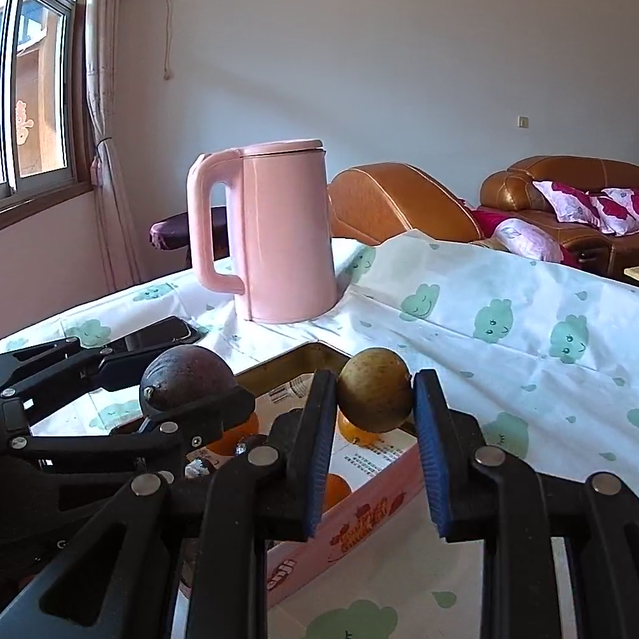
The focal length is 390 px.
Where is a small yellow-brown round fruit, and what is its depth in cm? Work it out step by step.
Position in the image: (375, 383)
Endpoints: (374, 348), (374, 432)
Apparent size = 432 - 348 = 84 px
Physical size: about 2.7 cm
Distance from the camera = focal length * physical size / apparent size = 390 * 2.7 / 84 = 12.5 cm
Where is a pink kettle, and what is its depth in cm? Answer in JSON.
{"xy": [276, 185], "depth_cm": 41.8}
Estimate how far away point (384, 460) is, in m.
0.257
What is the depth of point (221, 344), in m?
0.404
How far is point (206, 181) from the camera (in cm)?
38.3
